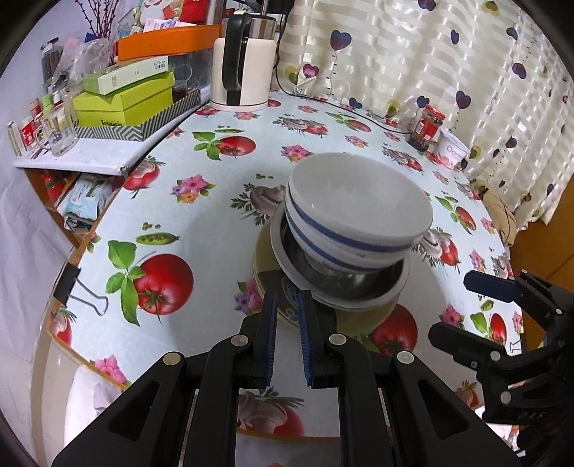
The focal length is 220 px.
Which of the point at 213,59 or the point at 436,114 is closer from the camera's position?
the point at 213,59

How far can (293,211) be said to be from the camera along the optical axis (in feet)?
0.458

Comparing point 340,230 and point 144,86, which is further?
point 144,86

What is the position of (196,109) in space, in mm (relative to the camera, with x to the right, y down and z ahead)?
(-222, -329, 451)

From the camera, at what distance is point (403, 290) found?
0.233 m

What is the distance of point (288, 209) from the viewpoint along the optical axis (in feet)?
0.481

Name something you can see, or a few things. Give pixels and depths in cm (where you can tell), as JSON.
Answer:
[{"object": "binder clip", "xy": [65, 285]}, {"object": "steel bowl", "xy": [344, 280], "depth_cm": 17.6}, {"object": "white kettle", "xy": [244, 68], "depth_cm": 34.5}]

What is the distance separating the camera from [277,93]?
55.6cm

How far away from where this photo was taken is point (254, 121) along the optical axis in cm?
40.5

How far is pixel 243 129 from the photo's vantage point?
375 millimetres

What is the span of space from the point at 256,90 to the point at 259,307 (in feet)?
1.458

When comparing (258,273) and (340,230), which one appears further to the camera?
(258,273)

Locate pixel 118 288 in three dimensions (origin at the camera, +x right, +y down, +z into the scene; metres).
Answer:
(-0.173, 0.049, 0.178)

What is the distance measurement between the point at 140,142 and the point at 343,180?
1.258 feet

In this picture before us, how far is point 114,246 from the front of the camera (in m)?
0.202

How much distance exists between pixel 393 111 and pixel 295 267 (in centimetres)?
66.8

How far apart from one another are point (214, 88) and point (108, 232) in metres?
0.381

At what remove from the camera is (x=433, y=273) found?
256 mm
